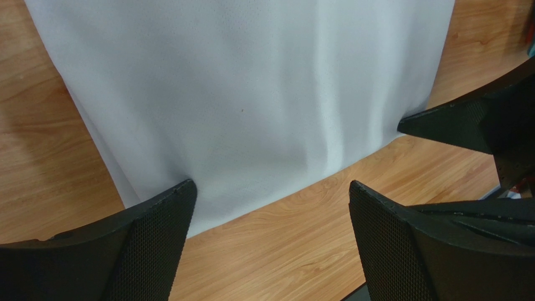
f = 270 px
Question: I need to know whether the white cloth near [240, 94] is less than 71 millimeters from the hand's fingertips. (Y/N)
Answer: Y

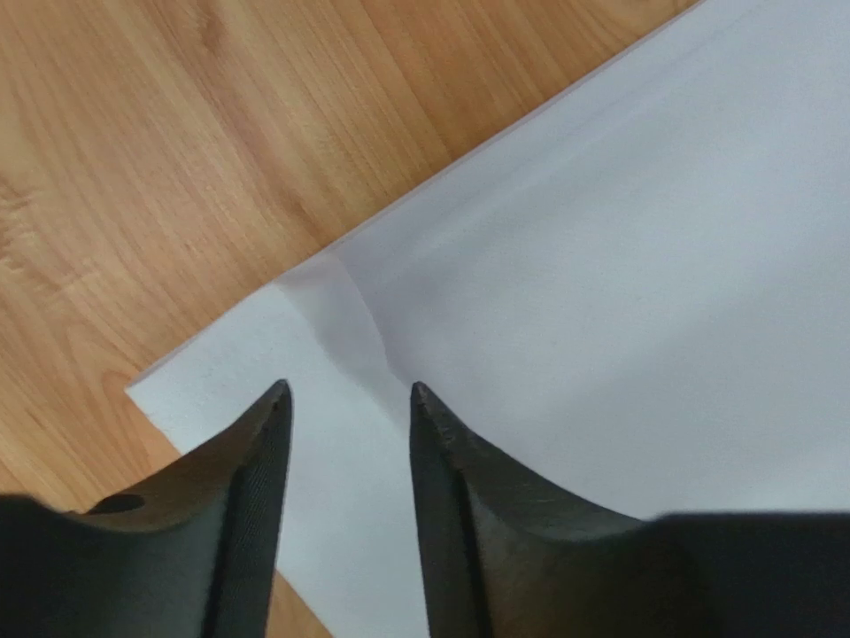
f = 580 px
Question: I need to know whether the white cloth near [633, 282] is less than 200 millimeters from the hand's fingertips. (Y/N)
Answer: Y

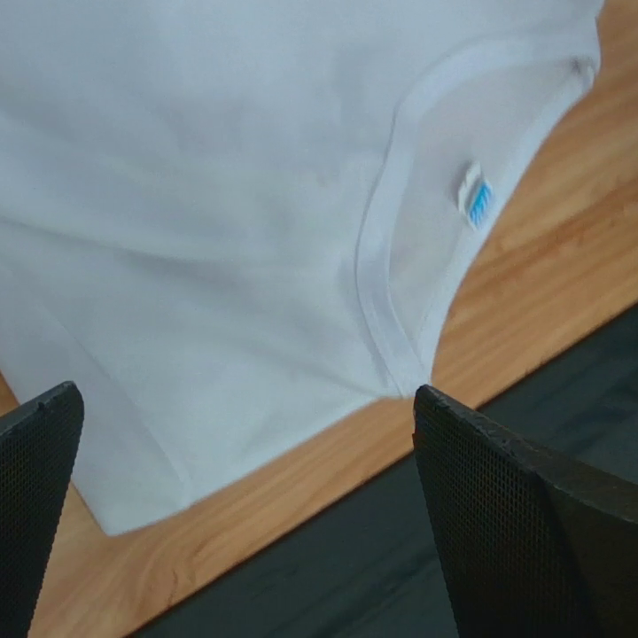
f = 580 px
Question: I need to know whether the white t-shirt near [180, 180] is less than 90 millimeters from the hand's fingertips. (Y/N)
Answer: N

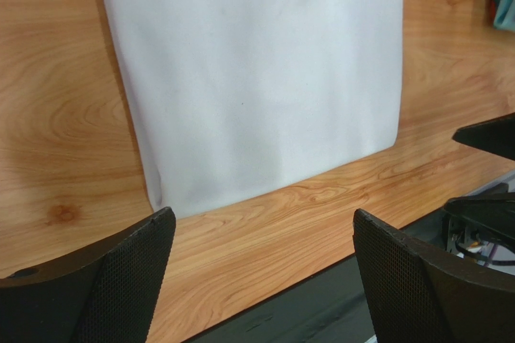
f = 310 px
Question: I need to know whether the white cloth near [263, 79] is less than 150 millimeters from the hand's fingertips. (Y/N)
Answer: Y

